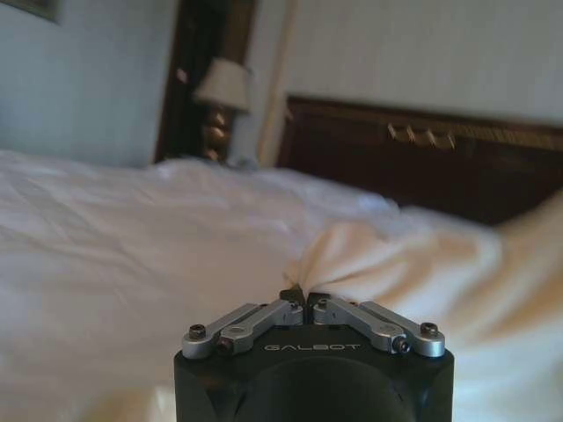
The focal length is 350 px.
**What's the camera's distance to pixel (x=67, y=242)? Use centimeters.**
57.8 centimeters

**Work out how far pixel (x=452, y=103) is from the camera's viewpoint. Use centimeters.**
177.3 centimeters

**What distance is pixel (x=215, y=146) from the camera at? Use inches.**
103.0 inches

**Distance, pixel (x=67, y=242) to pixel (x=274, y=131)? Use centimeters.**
209.8 centimeters

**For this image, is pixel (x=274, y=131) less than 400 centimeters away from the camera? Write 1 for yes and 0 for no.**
1

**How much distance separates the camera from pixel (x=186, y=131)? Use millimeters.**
3651 millimeters

